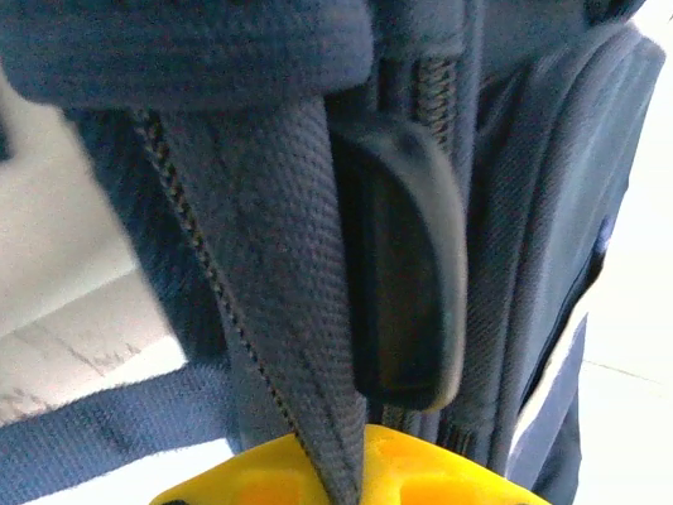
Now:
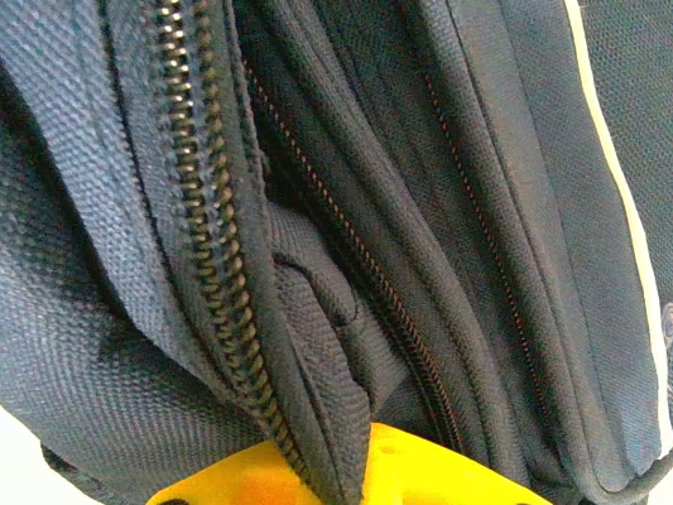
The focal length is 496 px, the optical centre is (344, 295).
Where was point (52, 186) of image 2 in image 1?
moved
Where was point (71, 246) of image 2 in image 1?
moved
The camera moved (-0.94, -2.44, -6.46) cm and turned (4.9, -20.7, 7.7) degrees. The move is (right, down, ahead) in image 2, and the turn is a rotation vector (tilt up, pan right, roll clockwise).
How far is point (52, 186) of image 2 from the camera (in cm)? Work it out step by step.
Same point in image 1: it moved, so can't triangulate
Estimated depth ≈ 6.0 cm
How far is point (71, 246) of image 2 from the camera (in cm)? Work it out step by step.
Same point in image 1: it moved, so can't triangulate
Estimated depth ≈ 6.3 cm
